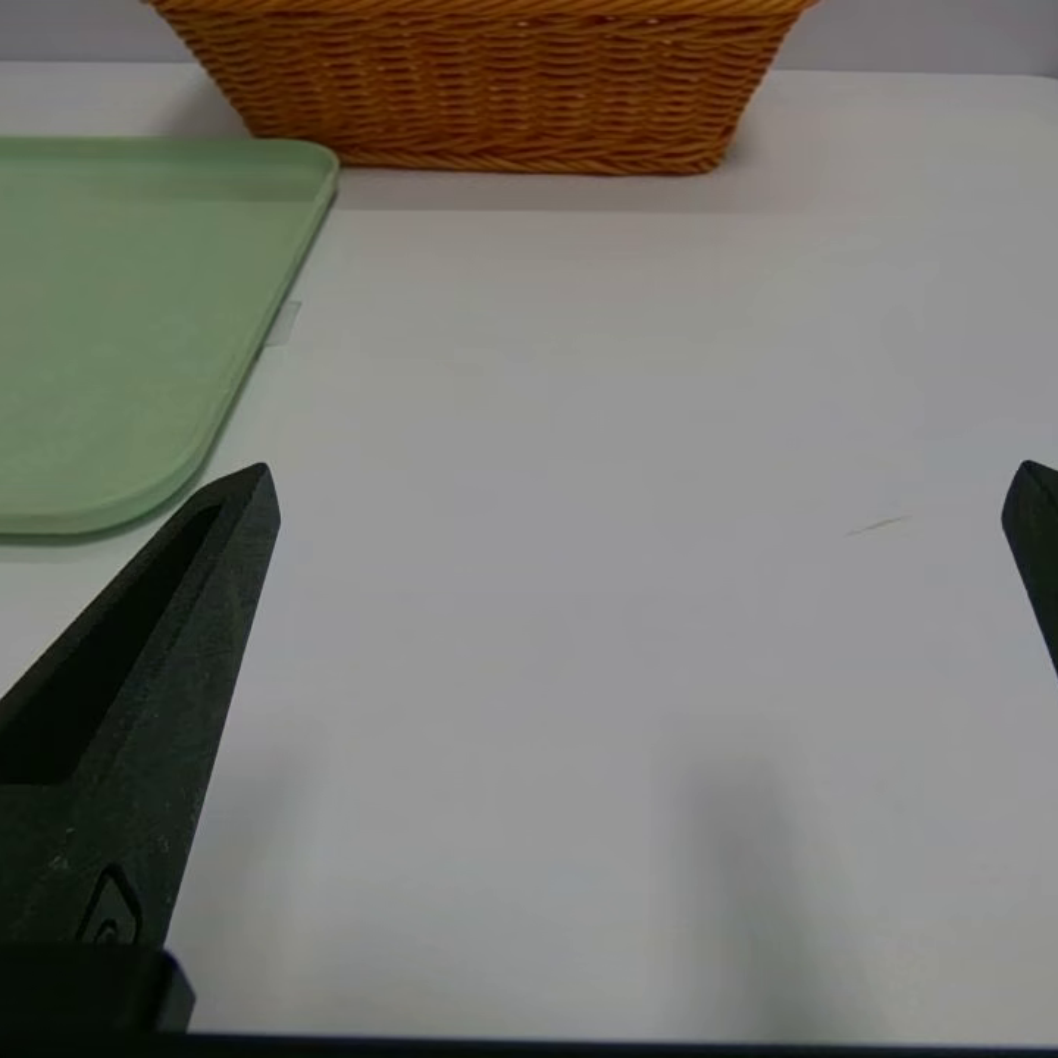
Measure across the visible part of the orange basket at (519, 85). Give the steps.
Physical span: about 23.9 cm
Opposite edges: (218, 86), (756, 86)
Span in pixels = 756 - 218 = 538 px
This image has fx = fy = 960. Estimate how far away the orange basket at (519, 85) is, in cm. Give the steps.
Distance = focal length * physical span / span in pixels = 960 * 23.9 / 538 = 42.6 cm
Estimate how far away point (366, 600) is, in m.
0.249
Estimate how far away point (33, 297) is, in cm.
35.8
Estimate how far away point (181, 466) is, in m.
0.278
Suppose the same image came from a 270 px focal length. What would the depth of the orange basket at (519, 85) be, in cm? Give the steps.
Distance = focal length * physical span / span in pixels = 270 * 23.9 / 538 = 12.0 cm
